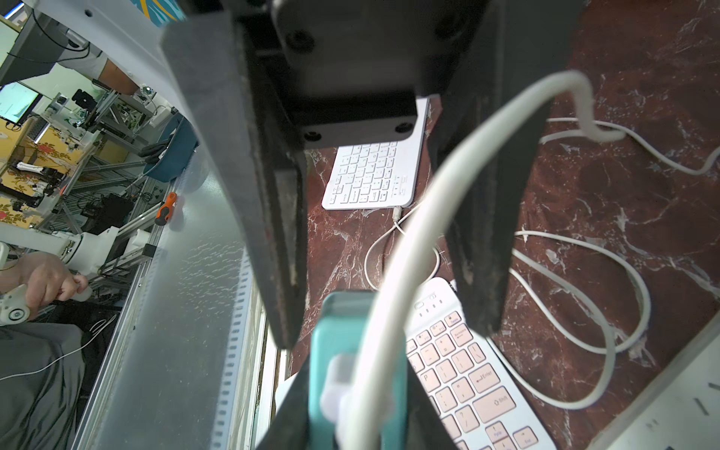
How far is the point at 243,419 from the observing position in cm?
32.9

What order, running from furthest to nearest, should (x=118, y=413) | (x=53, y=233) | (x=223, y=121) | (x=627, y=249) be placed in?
(x=53, y=233), (x=118, y=413), (x=627, y=249), (x=223, y=121)

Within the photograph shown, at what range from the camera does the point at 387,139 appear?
11.9 centimetres

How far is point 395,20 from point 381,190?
0.29 m

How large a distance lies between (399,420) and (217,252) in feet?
1.76

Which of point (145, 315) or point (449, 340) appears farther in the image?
point (145, 315)

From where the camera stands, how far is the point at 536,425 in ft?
0.61

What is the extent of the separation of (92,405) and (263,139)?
2.697ft

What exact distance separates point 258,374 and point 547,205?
0.39m

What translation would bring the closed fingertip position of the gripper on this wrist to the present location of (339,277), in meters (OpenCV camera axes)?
(-0.019, 0.019, 0.243)

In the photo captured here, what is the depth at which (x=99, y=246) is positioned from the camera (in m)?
0.82

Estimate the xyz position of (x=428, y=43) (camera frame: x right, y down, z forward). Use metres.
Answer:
(0.021, -0.047, 0.071)

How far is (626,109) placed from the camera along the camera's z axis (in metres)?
0.23

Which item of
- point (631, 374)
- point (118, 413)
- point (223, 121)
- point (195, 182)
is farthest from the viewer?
point (195, 182)

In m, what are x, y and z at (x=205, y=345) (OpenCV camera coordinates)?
(-0.249, 0.194, 0.425)

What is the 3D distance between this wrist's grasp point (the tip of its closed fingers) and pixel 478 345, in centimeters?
17.7

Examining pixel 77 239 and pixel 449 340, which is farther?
pixel 77 239

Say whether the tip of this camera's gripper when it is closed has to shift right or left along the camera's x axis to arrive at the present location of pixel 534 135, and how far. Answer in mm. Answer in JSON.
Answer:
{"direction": "right", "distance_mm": 42}

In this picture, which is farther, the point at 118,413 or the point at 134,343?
the point at 134,343

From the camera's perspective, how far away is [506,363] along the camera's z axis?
210 millimetres

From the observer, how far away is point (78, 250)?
0.80 meters

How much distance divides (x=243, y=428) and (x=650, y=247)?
0.45 m

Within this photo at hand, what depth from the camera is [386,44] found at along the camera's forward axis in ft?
0.23

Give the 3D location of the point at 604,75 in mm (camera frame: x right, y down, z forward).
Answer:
(256, -138, 257)

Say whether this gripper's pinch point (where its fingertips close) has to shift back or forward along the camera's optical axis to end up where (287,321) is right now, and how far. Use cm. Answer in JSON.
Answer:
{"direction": "back", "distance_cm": 2.8}

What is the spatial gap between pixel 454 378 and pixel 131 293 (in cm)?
81.3

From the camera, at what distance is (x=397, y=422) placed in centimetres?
6.4
